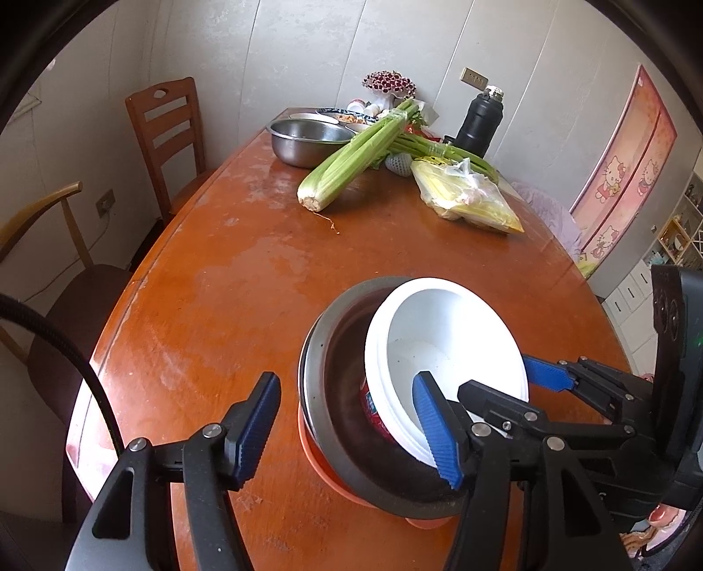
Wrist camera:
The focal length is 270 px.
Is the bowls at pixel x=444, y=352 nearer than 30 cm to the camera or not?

yes

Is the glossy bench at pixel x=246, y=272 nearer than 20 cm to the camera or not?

no

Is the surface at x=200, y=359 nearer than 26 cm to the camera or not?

yes

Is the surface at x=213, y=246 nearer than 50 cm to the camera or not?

yes

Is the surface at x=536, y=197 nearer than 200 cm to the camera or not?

yes

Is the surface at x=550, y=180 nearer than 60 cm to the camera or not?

no

